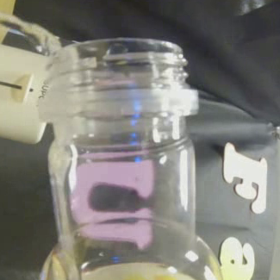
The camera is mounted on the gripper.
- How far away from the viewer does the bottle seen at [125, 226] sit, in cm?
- It's 7.6 cm away.
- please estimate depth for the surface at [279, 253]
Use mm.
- 1451 mm, roughly.
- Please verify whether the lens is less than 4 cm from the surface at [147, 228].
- nope
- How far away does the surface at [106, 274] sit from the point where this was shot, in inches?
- Around 2.9 in.
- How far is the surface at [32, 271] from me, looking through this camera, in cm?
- Depth: 66.1 cm.
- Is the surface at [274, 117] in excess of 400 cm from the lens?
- nope
